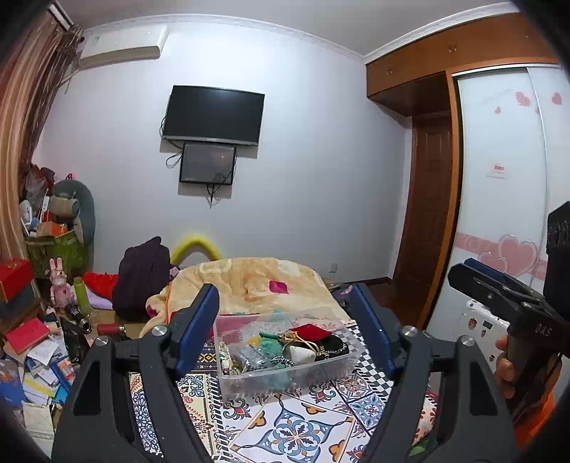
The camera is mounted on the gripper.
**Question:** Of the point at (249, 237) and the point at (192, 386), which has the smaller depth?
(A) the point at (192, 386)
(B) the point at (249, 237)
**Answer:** (A) the point at (192, 386)

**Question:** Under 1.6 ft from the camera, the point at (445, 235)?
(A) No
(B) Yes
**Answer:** (A) No

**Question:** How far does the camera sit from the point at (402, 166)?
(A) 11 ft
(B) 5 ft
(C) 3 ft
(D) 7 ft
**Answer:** (D) 7 ft

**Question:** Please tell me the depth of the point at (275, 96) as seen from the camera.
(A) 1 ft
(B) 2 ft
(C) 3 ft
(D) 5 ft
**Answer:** (D) 5 ft

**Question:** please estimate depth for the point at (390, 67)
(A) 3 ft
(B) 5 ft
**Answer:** (B) 5 ft

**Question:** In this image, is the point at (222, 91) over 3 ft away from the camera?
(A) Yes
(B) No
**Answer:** (A) Yes

